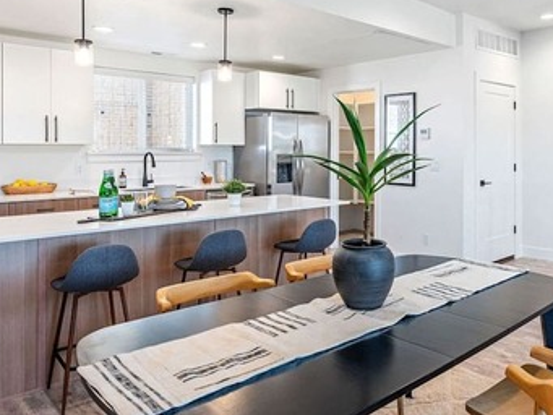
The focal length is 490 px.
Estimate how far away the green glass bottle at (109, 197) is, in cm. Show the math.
Edge pixels: (108, 169), (108, 219)
Actual span ≈ 30.8 cm
Span in the image = 219 − 169 = 50 px
Distance from the camera = focal length × actual span ÷ span in the image = 490 × 30.8 ÷ 50 = 301.8 cm
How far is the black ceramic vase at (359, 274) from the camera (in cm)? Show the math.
Edge pixels: (361, 238), (361, 310)
Actual span ≈ 25.9 cm
Span in the image = 310 − 238 = 72 px
Distance from the camera = focal length × actual span ÷ span in the image = 490 × 25.9 ÷ 72 = 176.3 cm
